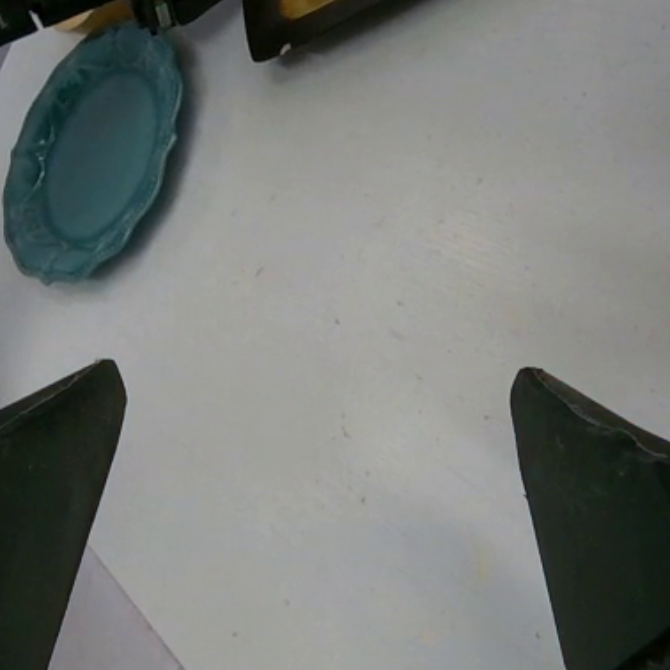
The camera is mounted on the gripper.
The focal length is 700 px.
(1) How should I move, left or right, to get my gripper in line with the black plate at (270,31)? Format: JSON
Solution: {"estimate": "left"}
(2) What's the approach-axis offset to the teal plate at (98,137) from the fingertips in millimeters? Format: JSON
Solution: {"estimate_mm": 344}
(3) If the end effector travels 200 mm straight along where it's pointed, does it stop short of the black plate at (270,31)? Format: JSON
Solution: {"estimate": true}
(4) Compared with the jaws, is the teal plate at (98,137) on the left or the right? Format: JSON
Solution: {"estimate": "left"}
